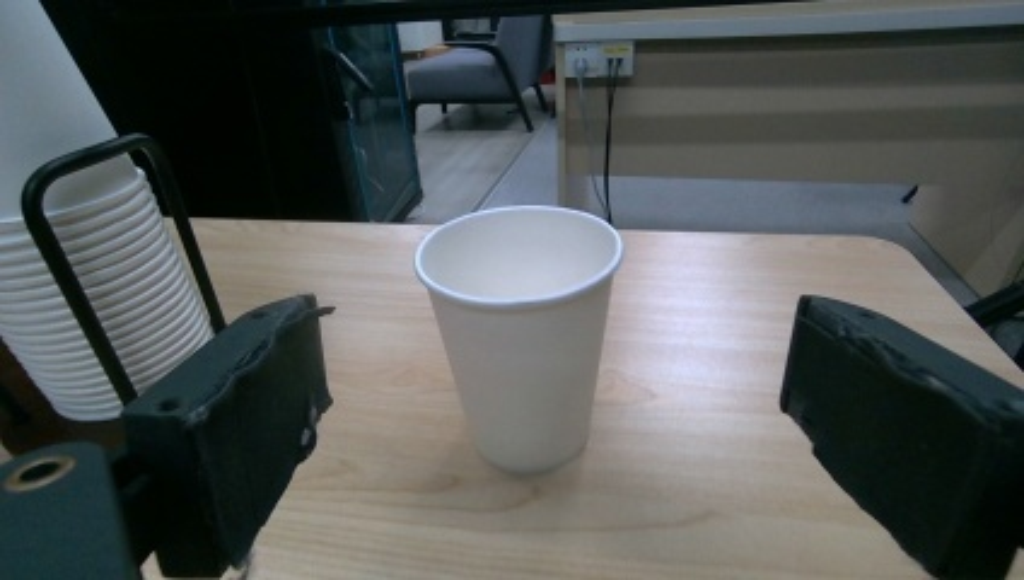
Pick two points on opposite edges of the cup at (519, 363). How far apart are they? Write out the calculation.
Physical span ≈ 10.9 cm
Edges: (519, 206), (519, 472)
Span in the image = 472 - 206 = 266 px
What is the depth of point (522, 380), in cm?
18.2
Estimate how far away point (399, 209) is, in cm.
203.6
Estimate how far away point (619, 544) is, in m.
0.186
